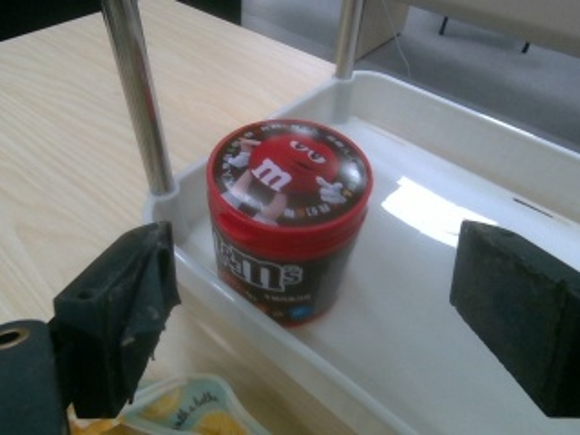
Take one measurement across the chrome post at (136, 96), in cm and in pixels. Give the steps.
True size: about 1.1 cm
Opposite edges: (125, 99), (153, 92)
Size in the image = sqrt((153 - 125)^2 + (99 - 92)^2) = 29 px
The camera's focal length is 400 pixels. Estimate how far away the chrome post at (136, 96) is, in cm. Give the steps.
Depth = focal length * true size / size in the image = 400 * 1.1 / 29 = 15.2 cm
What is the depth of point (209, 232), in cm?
21.7
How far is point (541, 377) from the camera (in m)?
0.072
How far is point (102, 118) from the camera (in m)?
0.350
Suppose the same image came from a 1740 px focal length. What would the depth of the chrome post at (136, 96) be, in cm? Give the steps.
Depth = focal length * true size / size in the image = 1740 * 1.1 / 29 = 66.0 cm
